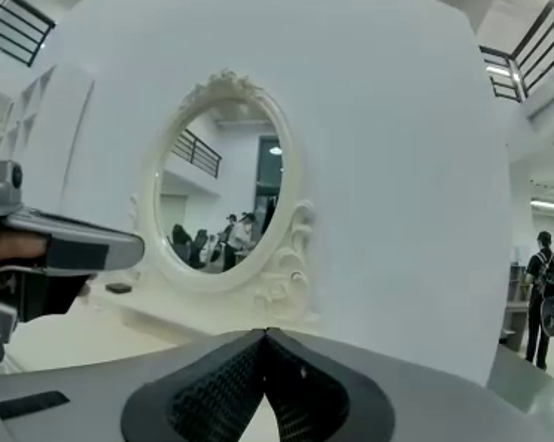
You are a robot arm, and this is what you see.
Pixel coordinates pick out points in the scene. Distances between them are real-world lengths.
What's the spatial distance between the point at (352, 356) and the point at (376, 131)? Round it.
24 inches.
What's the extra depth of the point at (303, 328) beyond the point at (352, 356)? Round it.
18 inches.
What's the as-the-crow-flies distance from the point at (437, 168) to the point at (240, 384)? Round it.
26 inches.
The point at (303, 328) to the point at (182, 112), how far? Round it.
30 inches.
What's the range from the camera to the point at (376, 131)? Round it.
22 inches.
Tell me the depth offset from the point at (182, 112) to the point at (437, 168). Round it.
-6 inches.
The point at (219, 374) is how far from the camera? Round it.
3 inches.
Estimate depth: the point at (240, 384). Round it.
3 inches.
